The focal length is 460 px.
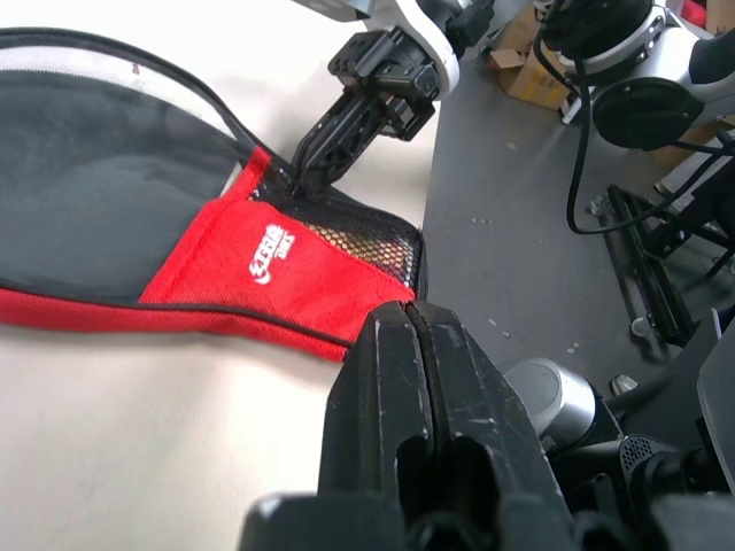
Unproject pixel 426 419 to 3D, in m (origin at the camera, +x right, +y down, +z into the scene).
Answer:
(0.008, 0.019, 0.061)

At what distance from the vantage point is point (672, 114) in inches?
11.58

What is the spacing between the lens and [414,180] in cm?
34.9

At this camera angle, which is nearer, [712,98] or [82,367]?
[82,367]

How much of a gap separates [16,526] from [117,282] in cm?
9.9

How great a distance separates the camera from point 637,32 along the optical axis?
281mm

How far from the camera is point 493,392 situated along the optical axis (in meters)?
0.066

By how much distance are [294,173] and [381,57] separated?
8.0cm

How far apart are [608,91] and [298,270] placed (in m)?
0.251

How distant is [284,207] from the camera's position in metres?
0.255

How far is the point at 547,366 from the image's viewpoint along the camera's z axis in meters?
0.444

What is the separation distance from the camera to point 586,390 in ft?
1.439

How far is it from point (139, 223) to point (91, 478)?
0.399 ft

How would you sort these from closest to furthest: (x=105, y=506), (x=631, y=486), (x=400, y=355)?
(x=400, y=355) → (x=105, y=506) → (x=631, y=486)

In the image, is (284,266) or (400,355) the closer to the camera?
(400,355)

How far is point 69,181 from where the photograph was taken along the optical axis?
0.226 m

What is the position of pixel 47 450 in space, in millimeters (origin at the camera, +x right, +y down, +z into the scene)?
(-118, 64, 164)

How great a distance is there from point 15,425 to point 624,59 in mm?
381

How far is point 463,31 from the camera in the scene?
0.247 m

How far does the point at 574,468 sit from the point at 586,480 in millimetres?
14

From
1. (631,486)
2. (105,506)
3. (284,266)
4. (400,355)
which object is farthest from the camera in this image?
(631,486)

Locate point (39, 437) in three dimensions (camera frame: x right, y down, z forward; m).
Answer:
(-0.123, 0.059, 0.165)
